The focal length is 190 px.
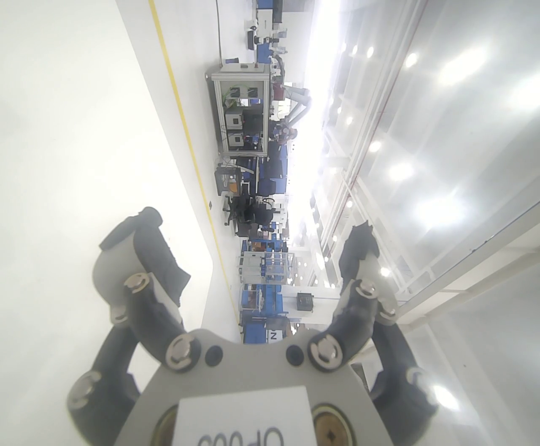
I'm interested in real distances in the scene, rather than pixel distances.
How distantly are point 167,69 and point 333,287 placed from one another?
7.60 m

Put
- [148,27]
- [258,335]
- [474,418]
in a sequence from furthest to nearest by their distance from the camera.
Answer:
[258,335] → [474,418] → [148,27]

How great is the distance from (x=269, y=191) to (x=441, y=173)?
3458 mm

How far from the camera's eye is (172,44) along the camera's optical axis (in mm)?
1814

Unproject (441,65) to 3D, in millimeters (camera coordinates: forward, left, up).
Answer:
(3517, -3394, 2918)

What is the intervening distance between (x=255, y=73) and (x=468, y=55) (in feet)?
11.66

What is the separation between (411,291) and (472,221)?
105.02 inches

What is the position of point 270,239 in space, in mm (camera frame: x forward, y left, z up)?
(6862, -396, -659)

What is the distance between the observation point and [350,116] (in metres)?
5.89

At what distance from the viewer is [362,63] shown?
5121 mm

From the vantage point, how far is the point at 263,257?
6.61 metres

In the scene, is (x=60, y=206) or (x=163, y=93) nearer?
(x=60, y=206)

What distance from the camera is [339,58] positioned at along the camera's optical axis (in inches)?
205.72

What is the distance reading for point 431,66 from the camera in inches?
145.03

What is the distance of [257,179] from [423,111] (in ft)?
12.30

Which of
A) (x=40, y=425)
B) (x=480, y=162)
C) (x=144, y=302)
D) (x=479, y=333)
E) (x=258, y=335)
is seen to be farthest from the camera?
(x=258, y=335)

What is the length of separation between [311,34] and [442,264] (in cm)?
647.2

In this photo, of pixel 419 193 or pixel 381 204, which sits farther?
pixel 381 204

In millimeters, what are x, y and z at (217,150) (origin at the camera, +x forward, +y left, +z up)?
(3427, 780, 1287)

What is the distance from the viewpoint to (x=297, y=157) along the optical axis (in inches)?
248.83

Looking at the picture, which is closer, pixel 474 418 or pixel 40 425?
pixel 40 425

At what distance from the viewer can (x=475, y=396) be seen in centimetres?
367.8

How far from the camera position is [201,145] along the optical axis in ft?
8.76
